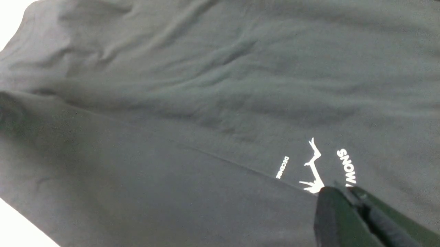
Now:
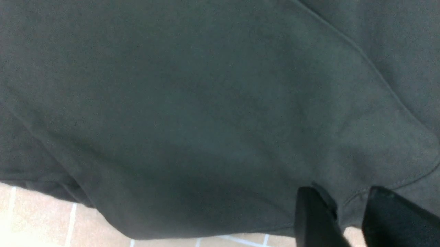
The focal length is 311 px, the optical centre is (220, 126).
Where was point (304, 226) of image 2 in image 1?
on the gripper
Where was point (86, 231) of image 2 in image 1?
out of view
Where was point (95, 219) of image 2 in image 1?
out of view
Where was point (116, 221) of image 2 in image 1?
out of view
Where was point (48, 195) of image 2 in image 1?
out of view
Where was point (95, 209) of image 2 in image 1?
out of view
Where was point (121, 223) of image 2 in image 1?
out of view
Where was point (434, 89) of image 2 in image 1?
out of view
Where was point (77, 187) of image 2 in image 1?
out of view
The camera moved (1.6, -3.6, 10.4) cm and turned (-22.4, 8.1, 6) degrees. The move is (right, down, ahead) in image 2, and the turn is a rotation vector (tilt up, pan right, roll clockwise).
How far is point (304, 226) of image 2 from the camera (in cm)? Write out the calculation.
In image 1: it moves with the camera, so can't triangulate
Estimated depth ≈ 9.5 cm
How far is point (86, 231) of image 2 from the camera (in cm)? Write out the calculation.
In image 1: out of view, so can't triangulate
Estimated depth ≈ 24.6 cm
